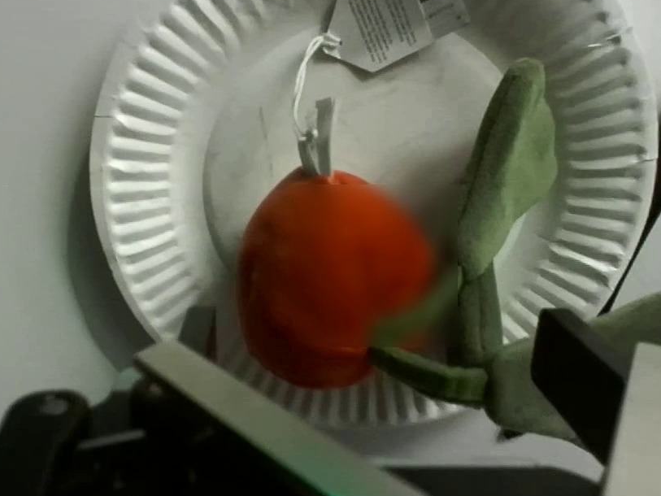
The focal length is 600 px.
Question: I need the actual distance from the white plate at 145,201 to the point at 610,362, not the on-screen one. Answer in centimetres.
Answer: Around 18.8 cm.

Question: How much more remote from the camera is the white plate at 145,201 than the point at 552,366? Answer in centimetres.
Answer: Approximately 9.2 cm.

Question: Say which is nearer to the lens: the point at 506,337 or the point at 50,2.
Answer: The point at 50,2 is closer to the camera.

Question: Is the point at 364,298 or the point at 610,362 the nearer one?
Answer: The point at 610,362, I think.

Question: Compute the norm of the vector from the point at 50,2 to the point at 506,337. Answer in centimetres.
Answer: About 23.8 cm.

